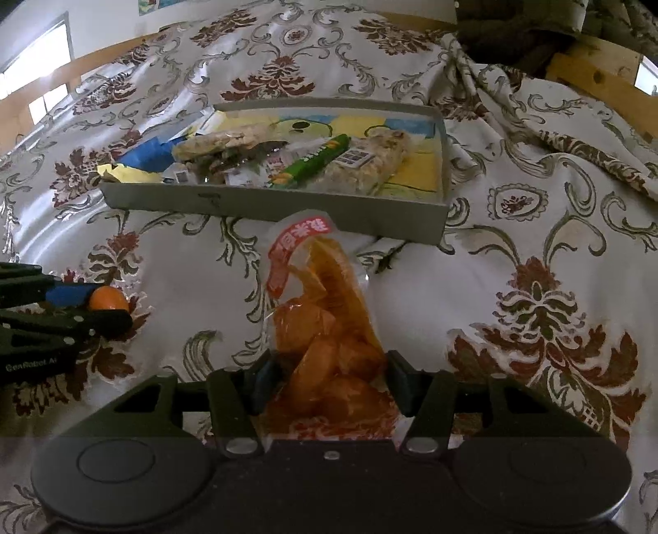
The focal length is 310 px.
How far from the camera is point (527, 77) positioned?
0.338m

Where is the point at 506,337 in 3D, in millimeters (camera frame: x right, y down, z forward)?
(109, 34, 170)

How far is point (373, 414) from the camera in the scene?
0.391ft

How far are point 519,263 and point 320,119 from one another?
32.5 cm

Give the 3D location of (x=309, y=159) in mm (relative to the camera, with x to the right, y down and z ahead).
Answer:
(-22, -112, 262)

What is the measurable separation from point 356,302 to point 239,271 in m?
0.114

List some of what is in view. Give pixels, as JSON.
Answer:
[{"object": "grey tray", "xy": [288, 206]}]

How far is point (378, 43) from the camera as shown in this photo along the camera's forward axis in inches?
18.45

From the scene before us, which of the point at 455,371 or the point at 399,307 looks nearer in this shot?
the point at 455,371

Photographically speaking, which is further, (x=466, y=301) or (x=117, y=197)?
(x=117, y=197)

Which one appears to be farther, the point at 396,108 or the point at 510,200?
the point at 396,108

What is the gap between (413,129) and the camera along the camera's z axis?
0.355m

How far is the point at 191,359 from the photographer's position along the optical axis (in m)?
0.175

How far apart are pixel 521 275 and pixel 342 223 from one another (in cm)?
14.2

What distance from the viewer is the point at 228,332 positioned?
7.41 inches

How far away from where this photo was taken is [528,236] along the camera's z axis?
0.684 feet

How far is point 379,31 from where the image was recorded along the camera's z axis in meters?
0.475

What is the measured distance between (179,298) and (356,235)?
139 mm
